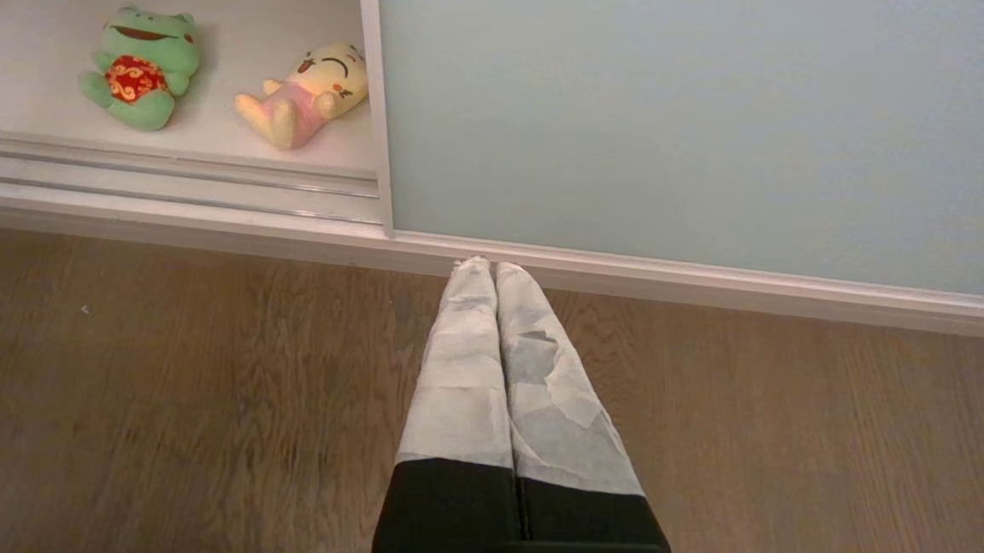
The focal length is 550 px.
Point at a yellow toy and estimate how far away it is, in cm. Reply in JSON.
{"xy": [304, 94], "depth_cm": 69.0}
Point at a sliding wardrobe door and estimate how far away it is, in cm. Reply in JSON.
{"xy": [658, 126], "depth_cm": 48.5}
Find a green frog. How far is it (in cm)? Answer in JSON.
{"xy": [139, 65], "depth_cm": 69.9}
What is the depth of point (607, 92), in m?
0.456
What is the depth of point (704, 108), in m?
0.462
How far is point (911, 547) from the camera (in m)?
0.650
